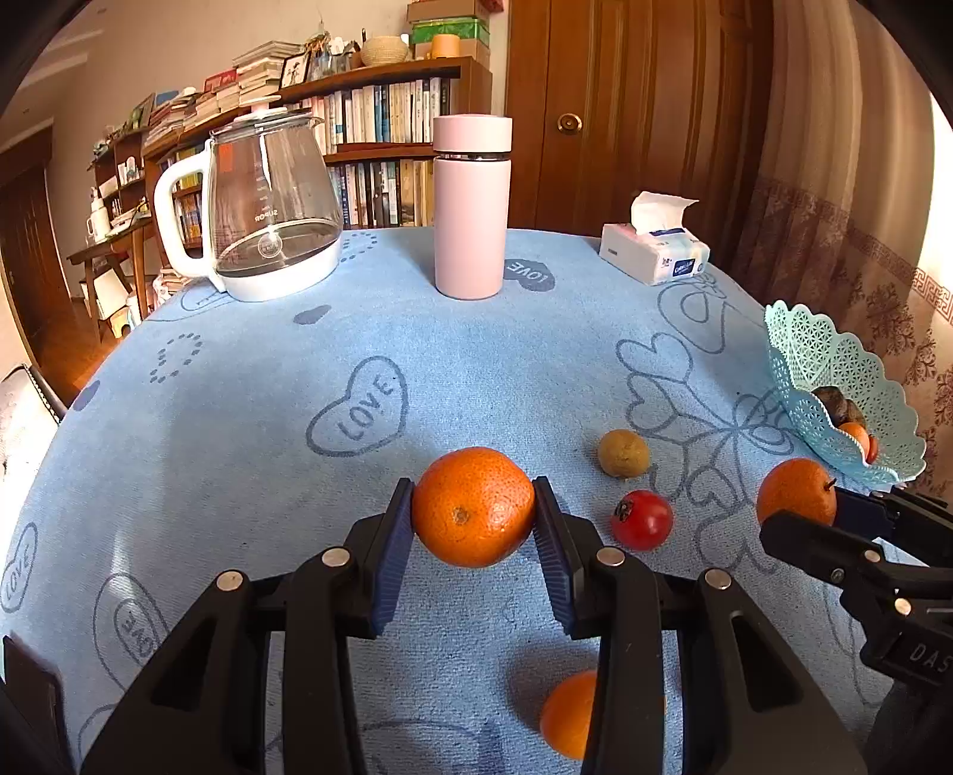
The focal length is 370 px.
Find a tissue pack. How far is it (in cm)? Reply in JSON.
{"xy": [653, 248], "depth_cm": 34.7}
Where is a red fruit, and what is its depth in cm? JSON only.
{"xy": [643, 517], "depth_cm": 14.2}
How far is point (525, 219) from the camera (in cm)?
109.6
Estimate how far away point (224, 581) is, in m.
0.06
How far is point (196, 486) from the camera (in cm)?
15.6
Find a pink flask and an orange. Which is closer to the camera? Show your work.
Pink flask: at (471, 143), depth ≈ 22.8 cm
Orange: at (471, 512), depth ≈ 9.9 cm
Comparison: 9.9 < 22.8
Answer: orange
